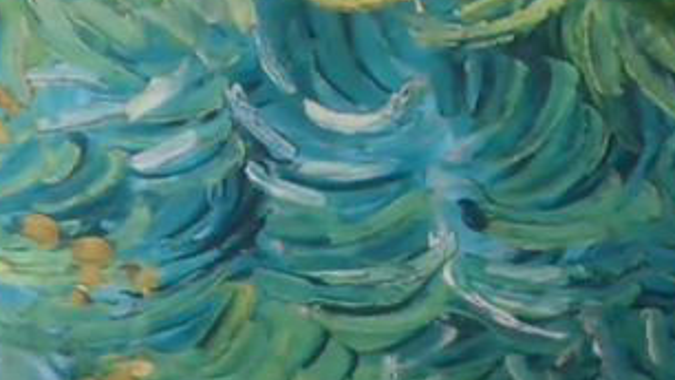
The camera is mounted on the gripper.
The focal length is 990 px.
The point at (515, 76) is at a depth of 39.9 centimeters.
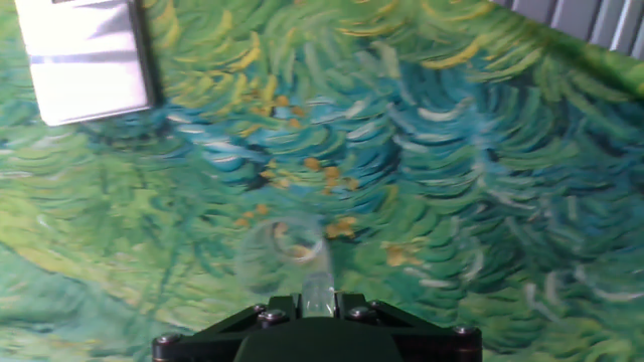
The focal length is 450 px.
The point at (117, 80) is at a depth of 41.9 centimeters.
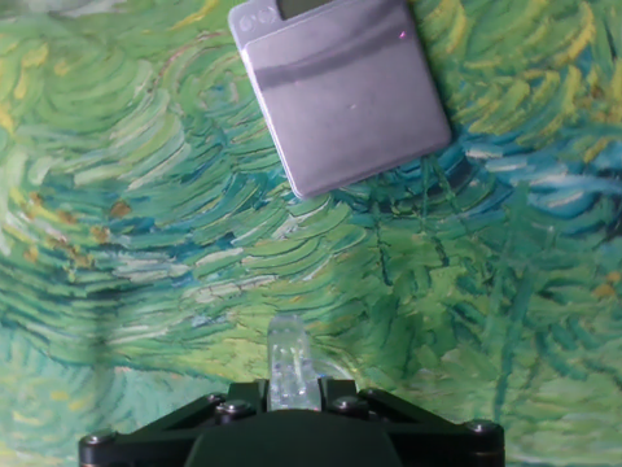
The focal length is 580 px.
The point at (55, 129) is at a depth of 38.8 centimeters.
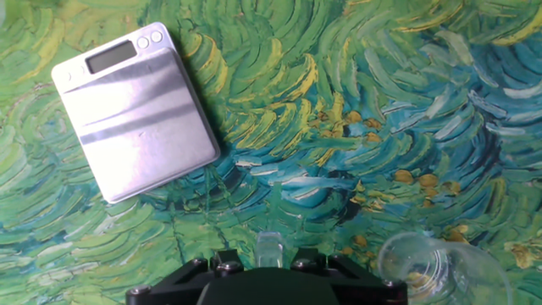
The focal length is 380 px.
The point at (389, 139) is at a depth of 33.0 centimeters.
